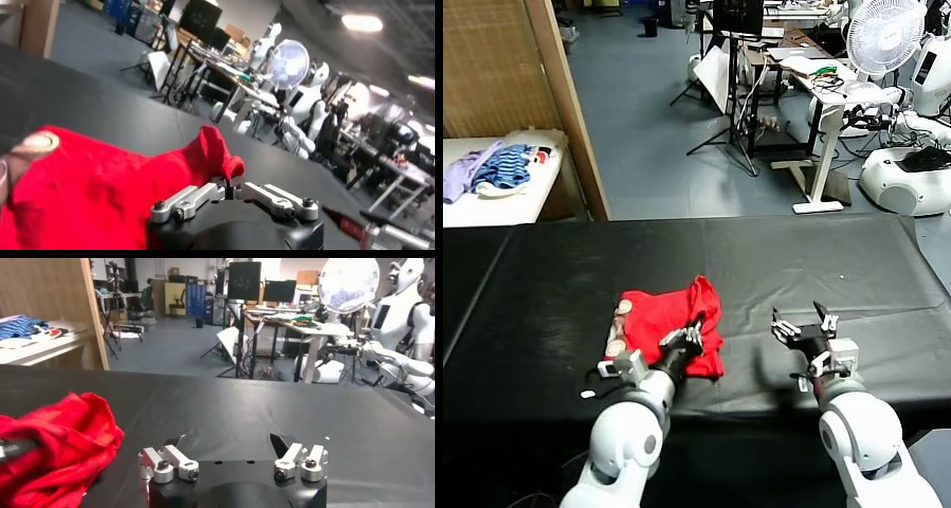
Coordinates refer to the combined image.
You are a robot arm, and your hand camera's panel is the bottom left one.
**Question:** farther from camera: point (x=387, y=454) or point (x=235, y=279)?
**Answer:** point (x=235, y=279)

**Question:** What distance separates point (x=284, y=433) from the camera, in centimetres?
**Answer:** 40.0

**Question:** the depth at point (x=102, y=297), in centimetres?
**Answer:** 441.7

**Question:** Estimate, in the real 3D scene, the distance from point (x=102, y=297) to point (x=387, y=454). Use centimetres.
**Answer:** 517.2

**Question:** Is point (x=234, y=394) nearer the camera than point (x=118, y=406), or is it the reverse?
**Answer:** point (x=118, y=406)

